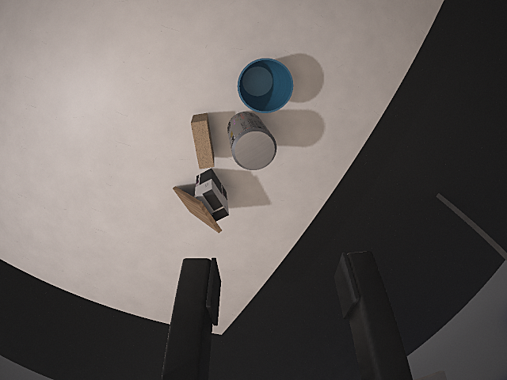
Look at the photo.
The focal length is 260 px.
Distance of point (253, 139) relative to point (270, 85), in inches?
About 6 inches
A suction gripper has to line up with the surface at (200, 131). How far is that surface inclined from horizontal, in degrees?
About 0°
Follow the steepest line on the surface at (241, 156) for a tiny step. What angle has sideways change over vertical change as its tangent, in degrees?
About 89°
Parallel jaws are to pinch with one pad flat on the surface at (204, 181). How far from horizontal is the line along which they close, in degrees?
About 0°
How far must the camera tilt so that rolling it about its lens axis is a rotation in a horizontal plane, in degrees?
About 30°
